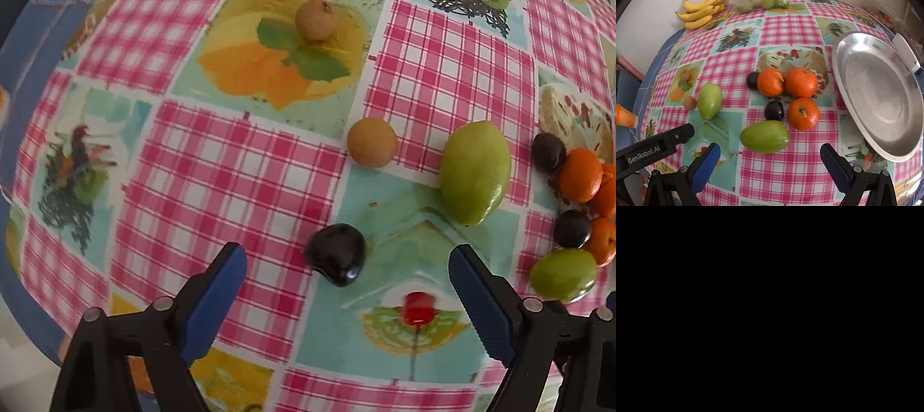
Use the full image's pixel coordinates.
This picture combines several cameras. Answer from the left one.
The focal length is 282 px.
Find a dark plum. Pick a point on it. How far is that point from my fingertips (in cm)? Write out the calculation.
Where the fingertips would meet: at (345, 239), depth: about 13.1 cm
Dark plum: at (335, 254), depth: about 12.0 cm
Forward = object depth - fingertip depth = 12.0 - 13.1 = -1.1 cm
Right of the fingertips: about -0.4 cm
Down from the fingertips: about 0.4 cm
Distance = sqrt(forward^2 + right^2 + down^2) = sqrt((-1.1)^2 + (-0.4)^2 + 0.4^2) = 1.2 cm
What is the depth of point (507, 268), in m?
0.14
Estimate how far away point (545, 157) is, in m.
0.15
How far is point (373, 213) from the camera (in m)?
0.14
